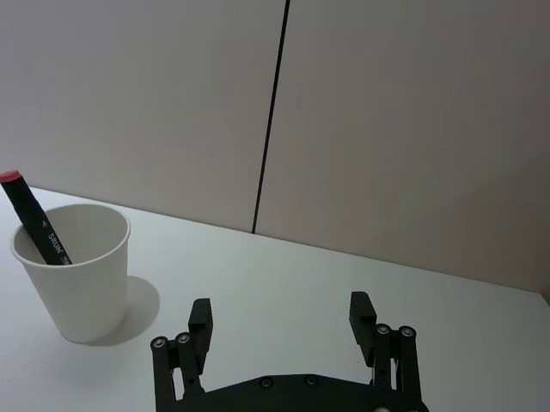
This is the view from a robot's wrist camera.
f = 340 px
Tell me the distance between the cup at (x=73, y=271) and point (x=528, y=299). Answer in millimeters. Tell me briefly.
Taking depth into account, the cup at (x=73, y=271) and point (x=528, y=299) are 573 mm apart.

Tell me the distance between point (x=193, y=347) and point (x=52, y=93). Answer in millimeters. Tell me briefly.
Taking depth into account, point (x=193, y=347) and point (x=52, y=93) are 426 mm apart.

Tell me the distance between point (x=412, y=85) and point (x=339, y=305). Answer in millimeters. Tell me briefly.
Taking depth into account, point (x=412, y=85) and point (x=339, y=305) are 269 mm apart.

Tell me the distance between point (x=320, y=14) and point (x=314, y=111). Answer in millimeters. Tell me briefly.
Taking depth into account, point (x=320, y=14) and point (x=314, y=111) are 99 mm apart.

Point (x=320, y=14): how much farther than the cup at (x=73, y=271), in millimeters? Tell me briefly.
The difference in camera distance, point (x=320, y=14) minus the cup at (x=73, y=271), is 79 mm.

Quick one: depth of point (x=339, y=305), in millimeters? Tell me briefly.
Seen from the camera, point (x=339, y=305) lies at a depth of 419 mm.

